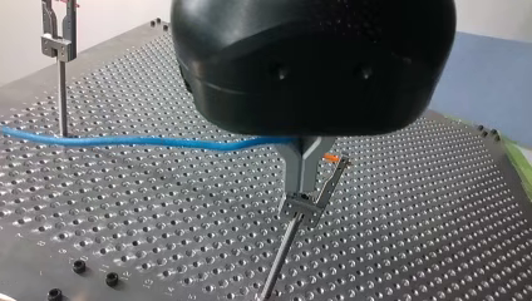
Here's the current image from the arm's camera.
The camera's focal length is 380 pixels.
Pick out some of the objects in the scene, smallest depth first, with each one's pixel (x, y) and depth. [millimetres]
black bolt: [112, 279]; 325 mm
black bolt: [79, 266]; 327 mm

